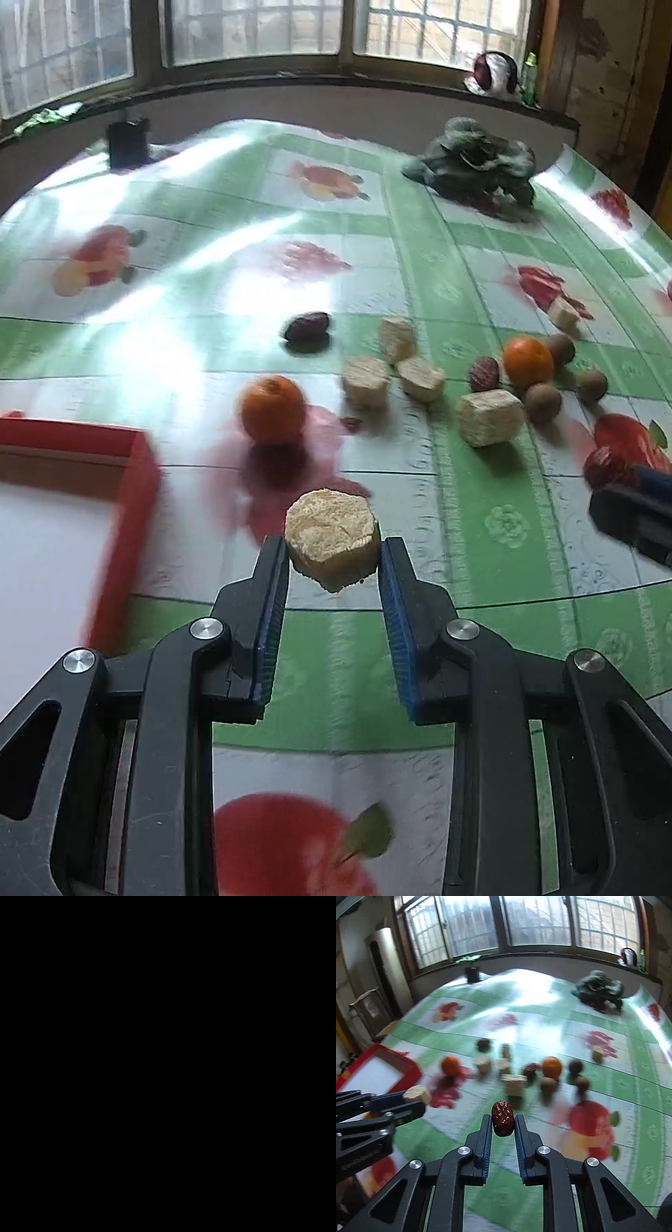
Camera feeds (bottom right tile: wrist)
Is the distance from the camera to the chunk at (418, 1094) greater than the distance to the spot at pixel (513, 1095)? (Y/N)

N

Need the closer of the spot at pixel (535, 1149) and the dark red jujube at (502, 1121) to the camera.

spot at pixel (535, 1149)

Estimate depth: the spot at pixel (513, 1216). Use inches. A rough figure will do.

4

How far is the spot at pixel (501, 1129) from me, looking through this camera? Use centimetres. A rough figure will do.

11

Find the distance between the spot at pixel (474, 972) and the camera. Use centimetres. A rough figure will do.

52

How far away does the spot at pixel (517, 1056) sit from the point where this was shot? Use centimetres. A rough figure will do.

27

